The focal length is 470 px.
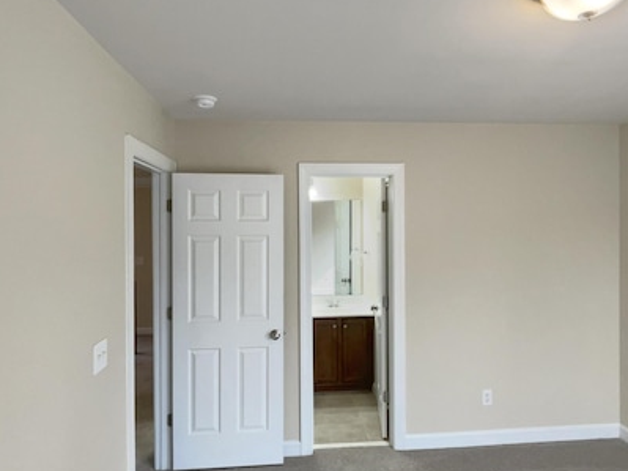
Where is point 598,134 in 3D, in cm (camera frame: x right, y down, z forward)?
(211, -73, 353)

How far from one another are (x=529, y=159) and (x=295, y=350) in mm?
2204

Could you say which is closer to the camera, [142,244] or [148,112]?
[148,112]

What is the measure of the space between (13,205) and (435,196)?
274 cm

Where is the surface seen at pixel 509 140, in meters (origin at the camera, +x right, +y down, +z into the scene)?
(1.42, -0.68, 3.47)

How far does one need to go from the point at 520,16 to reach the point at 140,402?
438 centimetres

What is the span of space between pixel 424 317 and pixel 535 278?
2.93ft

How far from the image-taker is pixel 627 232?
344 centimetres

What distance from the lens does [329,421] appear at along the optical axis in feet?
12.8

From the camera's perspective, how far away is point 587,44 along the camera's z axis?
198 cm

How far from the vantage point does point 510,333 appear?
11.2ft

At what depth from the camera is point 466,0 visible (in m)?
1.60

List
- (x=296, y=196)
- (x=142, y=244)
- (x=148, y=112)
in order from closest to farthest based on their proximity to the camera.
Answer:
(x=148, y=112) < (x=296, y=196) < (x=142, y=244)

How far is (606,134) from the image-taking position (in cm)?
354

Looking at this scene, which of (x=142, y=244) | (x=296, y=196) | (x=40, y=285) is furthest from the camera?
(x=142, y=244)

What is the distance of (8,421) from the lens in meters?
1.21

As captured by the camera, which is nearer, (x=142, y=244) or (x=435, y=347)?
(x=435, y=347)

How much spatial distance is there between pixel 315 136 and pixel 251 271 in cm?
105

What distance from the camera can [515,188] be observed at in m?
3.47

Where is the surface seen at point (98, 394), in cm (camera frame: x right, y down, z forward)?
(-87, 65, 185)

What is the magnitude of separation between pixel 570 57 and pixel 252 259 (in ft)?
6.80

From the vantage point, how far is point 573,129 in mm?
3511

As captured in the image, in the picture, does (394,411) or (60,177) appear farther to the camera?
(394,411)
